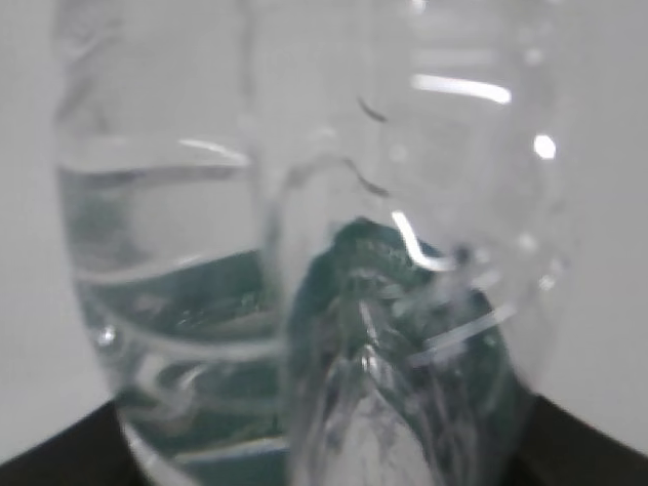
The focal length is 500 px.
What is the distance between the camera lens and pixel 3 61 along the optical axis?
25.1 centimetres

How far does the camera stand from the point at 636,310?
0.30 m

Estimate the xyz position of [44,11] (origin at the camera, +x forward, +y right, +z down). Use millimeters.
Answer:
(274, -153, -127)

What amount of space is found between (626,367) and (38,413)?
1.099 feet

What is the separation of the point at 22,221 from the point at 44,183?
26mm

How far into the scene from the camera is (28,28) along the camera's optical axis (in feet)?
0.87

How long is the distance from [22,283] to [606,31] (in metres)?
0.39

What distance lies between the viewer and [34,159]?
274 millimetres

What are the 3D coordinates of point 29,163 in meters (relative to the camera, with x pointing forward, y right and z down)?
(0.271, -0.158, -0.043)

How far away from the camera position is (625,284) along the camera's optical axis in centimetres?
30.6

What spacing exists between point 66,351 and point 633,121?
377 millimetres

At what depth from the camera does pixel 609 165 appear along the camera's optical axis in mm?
319

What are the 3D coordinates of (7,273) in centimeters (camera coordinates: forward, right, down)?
(26.1, -16.2, 1.5)

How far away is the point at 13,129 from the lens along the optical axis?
26.0 centimetres

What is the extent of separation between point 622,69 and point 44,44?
1.154 feet

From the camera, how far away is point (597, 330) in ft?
0.99

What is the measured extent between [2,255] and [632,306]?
0.35m

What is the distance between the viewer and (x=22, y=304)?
0.27 metres
